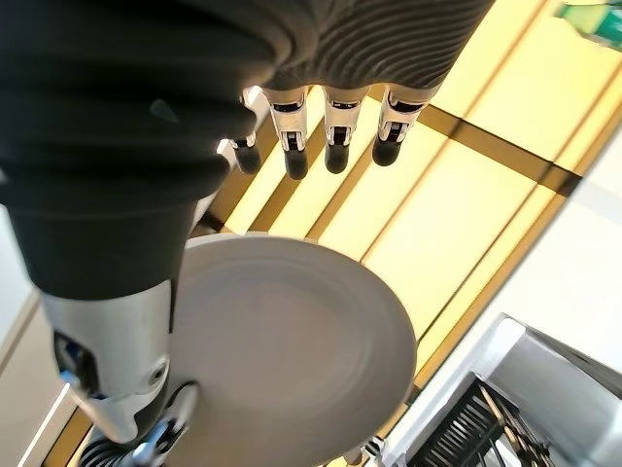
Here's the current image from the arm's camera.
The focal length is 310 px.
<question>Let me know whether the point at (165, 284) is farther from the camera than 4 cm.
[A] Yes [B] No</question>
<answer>[A]</answer>
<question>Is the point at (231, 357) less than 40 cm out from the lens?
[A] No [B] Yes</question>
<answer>[B]</answer>
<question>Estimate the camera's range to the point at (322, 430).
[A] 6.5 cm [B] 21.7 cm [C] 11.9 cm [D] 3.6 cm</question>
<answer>[B]</answer>
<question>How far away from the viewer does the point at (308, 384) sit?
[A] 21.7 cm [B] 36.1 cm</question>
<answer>[A]</answer>
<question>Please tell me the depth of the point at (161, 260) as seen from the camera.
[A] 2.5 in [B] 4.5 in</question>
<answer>[A]</answer>
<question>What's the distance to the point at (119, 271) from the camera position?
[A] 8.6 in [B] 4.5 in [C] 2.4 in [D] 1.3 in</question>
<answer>[C]</answer>
